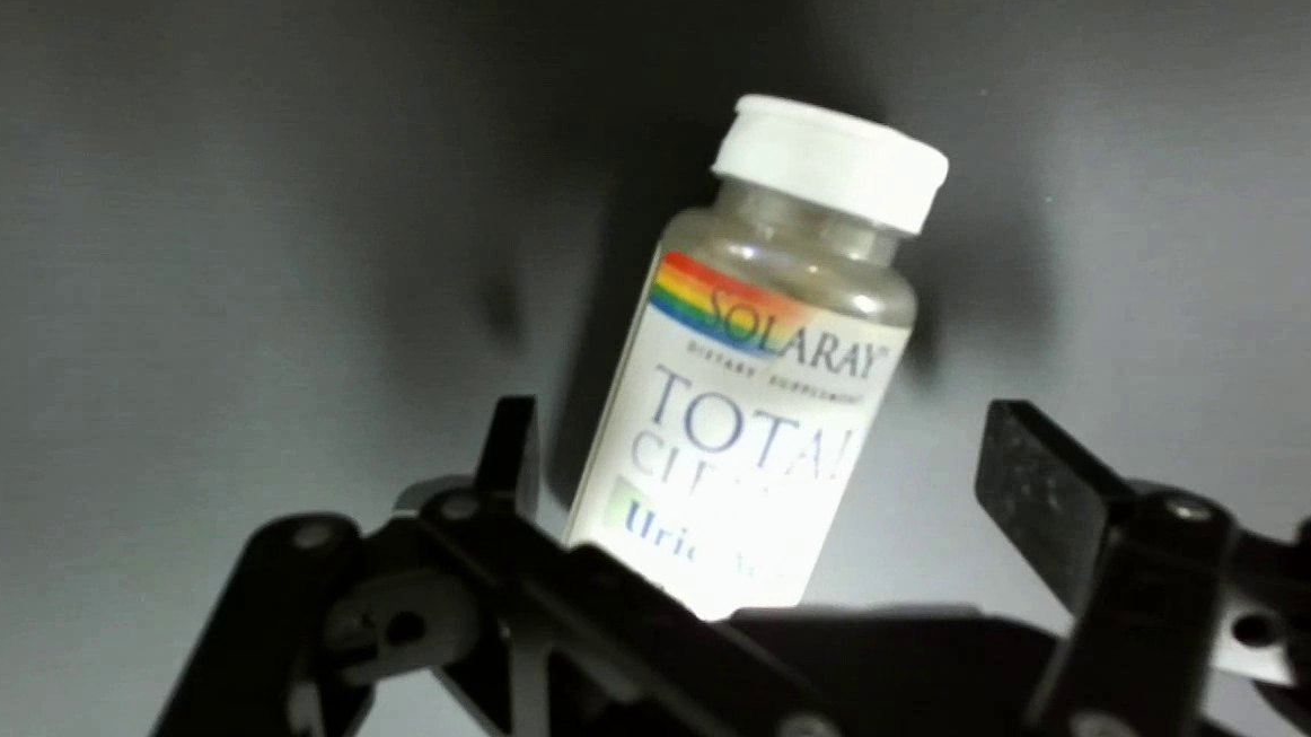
<question>What is the depth value of the cap (centimetres)?</question>
<answer>14.8 centimeters.</answer>
<question>What is the depth value of the bottle (centimetres)?</question>
<answer>14.9 centimeters.</answer>
<question>Teleop here, how wide is the cap so I can set the jaws (centimetres)?</question>
<answer>1.6 centimeters.</answer>
<question>Judging from the image, how far is the bottle seen at (x=779, y=304) from the cap seen at (x=809, y=151) (centimetres)?</question>
<answer>2.8 centimeters.</answer>
<question>Along its longest axis, how long is the cap (centimetres)?</question>
<answer>4.0 centimeters.</answer>
